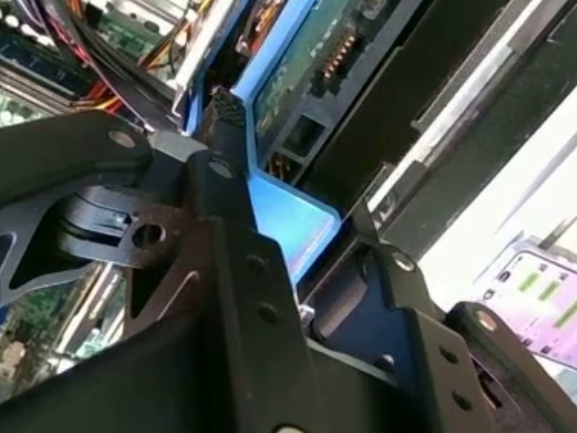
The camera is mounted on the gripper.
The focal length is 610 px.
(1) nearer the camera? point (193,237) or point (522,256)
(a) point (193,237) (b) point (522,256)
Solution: a
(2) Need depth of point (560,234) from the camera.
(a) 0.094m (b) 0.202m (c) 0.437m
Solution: c
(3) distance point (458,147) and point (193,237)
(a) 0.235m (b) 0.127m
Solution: b
